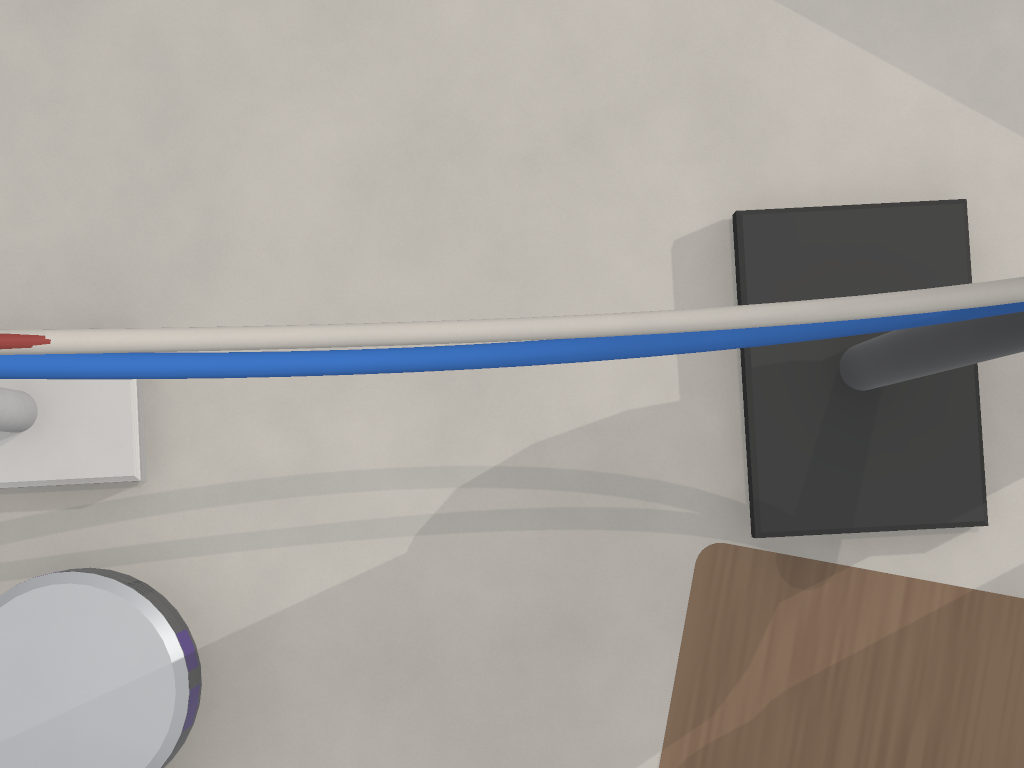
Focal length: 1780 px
Operator: How far does pixel 438,657 lie from the point of view of this shot?
Robot: About 0.665 m
Operator: Pixel 438,657 and pixel 890,429: distance?
Robot: About 0.188 m
Operator: What's the depth of pixel 890,429 in this frame?
Robot: About 0.655 m
Operator: Can you tell me which is farther away, pixel 882,345 or pixel 796,306?
Robot: Pixel 882,345
